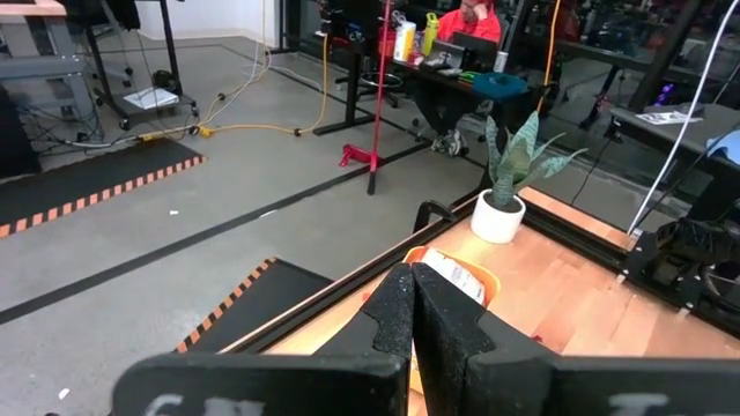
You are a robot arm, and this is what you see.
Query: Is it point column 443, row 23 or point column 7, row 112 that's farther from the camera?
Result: point column 443, row 23
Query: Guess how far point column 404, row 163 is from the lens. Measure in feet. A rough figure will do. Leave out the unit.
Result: 9
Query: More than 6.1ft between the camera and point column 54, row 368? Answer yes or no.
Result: no
